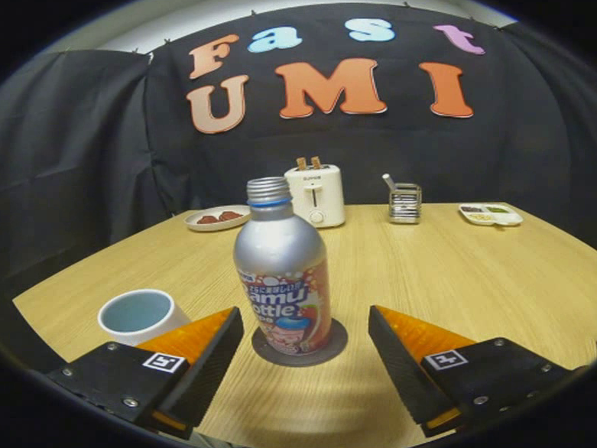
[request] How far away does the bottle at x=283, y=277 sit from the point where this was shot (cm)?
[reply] 16.7cm
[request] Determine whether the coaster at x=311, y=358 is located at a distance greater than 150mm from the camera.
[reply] yes
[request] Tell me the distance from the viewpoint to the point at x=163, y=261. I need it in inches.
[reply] 19.7in
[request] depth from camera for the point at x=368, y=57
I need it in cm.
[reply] 65.0cm
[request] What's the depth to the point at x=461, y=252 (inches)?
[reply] 15.2in
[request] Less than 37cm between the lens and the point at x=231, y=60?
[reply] no
